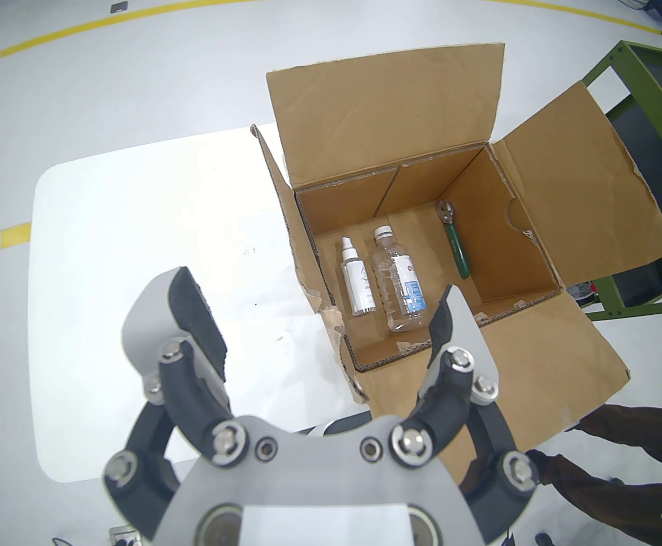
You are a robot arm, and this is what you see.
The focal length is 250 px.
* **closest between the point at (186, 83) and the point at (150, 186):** The point at (150, 186).
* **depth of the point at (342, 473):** 0.055 meters.
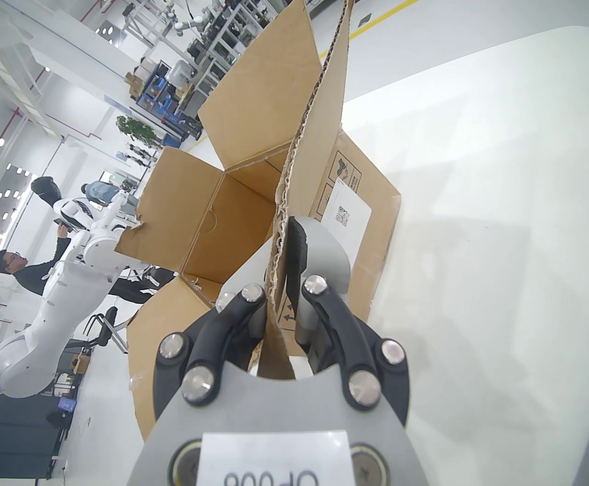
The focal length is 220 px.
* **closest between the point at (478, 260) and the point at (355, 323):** The point at (355, 323).
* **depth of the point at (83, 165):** 5.457 meters.
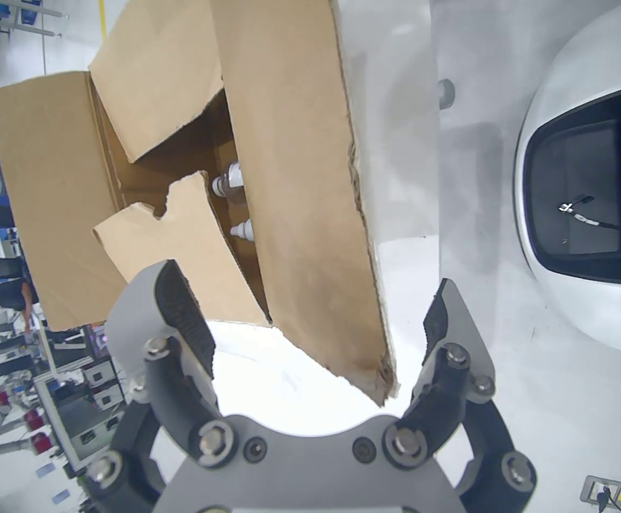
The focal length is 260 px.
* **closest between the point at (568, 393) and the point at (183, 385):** The point at (183, 385).
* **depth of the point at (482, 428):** 0.072 meters.
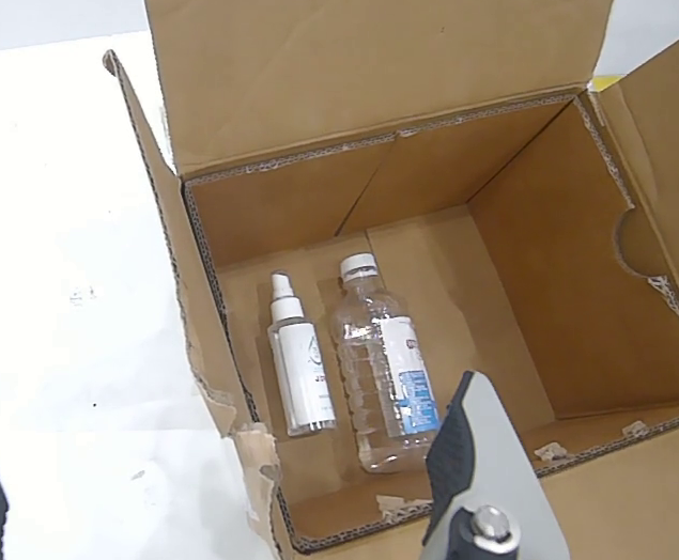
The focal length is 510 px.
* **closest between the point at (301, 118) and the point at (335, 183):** The point at (301, 118).
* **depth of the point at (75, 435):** 0.381 meters.
